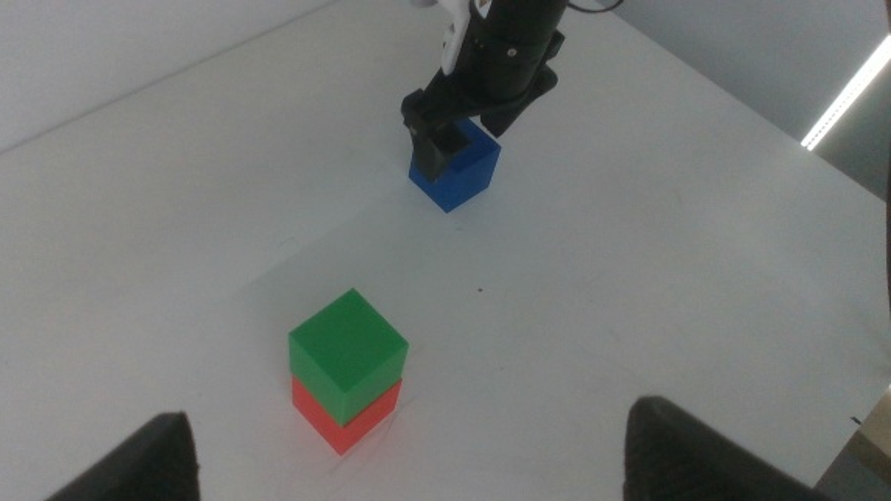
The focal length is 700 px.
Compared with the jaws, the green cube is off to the left.
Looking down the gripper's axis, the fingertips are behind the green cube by 0.260 m.
